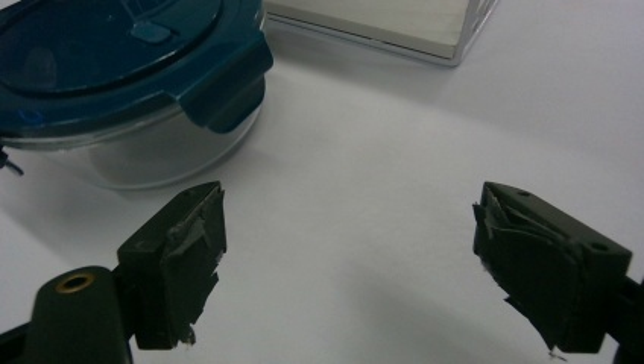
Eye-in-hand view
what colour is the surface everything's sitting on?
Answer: the surface is white.
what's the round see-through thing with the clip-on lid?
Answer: it's a food storage container.
I need the actual distance from the spot located at (129, 84) to the surface at (199, 258), not the on-screen one. Answer in inches.
Answer: The distance from the spot located at (129, 84) to the surface at (199, 258) is 3.6 inches.
Who's closer to the camera, the surface at (142, 23) or the spot located at (129, 84)?
Answer: Comparing how far the surface at (142, 23) and the spot located at (129, 84) are from the camera, the nearer is the spot located at (129, 84).
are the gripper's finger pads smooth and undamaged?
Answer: no, they're ragged and torn
